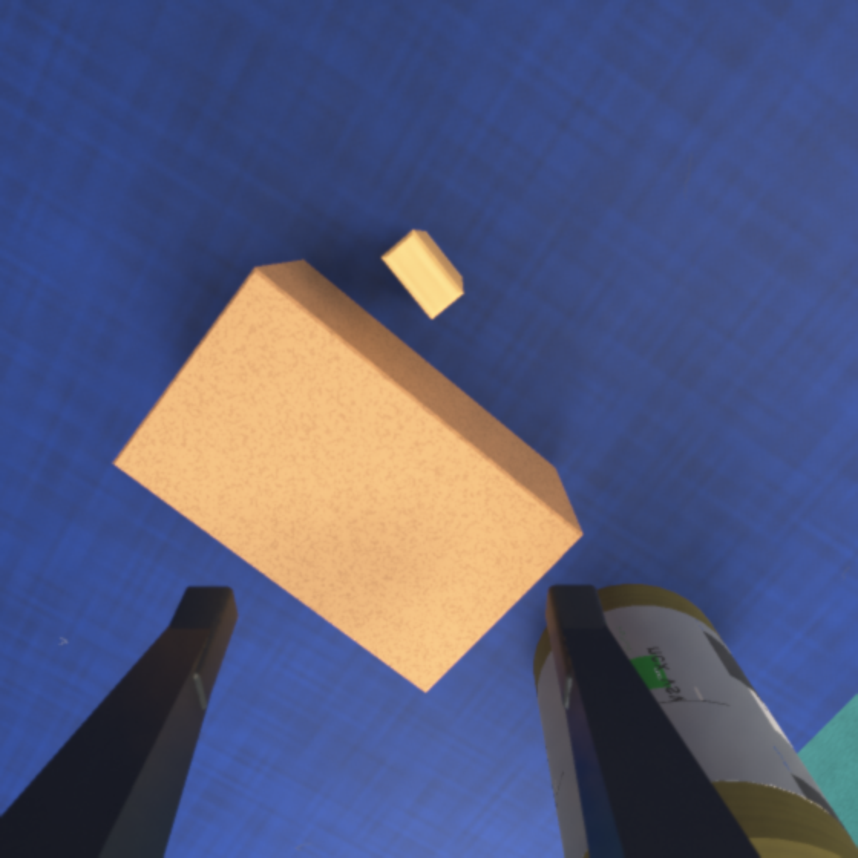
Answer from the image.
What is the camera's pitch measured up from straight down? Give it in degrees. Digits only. 16
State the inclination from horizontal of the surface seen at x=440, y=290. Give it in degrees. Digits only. 0
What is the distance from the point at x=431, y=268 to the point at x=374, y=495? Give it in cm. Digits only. 6.0
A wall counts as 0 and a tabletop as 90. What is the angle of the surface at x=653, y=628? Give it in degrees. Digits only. 0
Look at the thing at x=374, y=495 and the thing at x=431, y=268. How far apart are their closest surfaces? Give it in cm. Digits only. 1.9
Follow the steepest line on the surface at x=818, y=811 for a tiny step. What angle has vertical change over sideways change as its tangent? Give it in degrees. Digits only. 89
